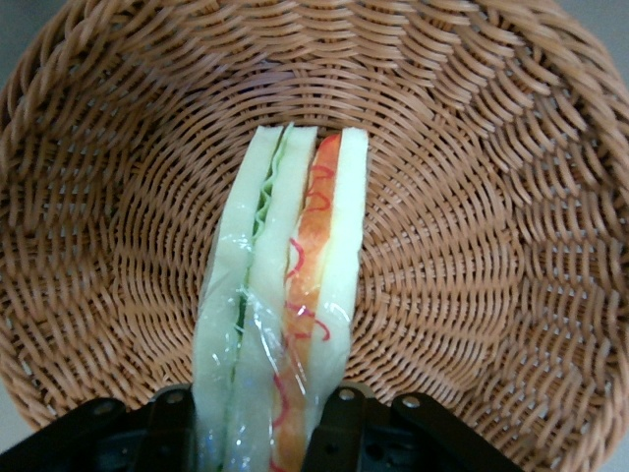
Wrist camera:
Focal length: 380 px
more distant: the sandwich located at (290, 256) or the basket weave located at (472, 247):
basket weave
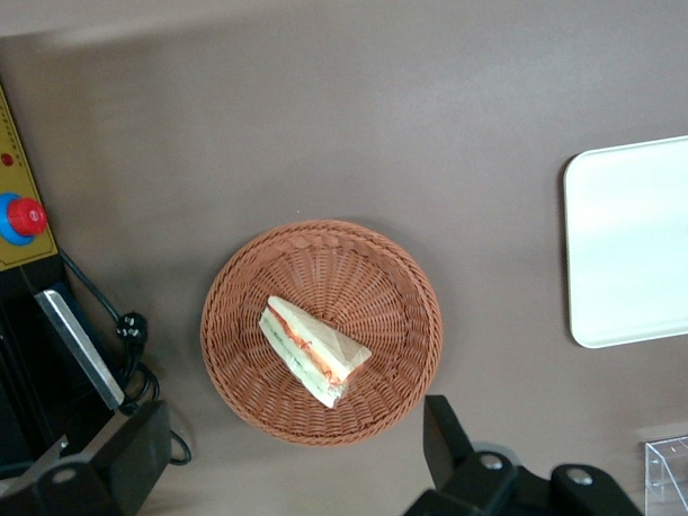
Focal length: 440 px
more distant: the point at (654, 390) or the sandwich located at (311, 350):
point at (654, 390)
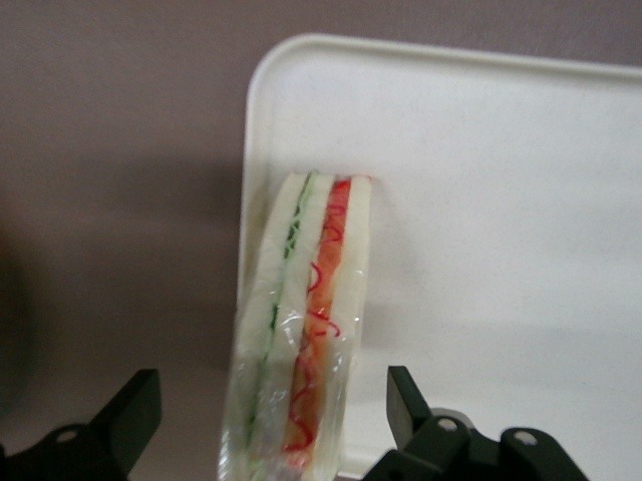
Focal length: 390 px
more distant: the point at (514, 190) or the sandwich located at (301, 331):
point at (514, 190)
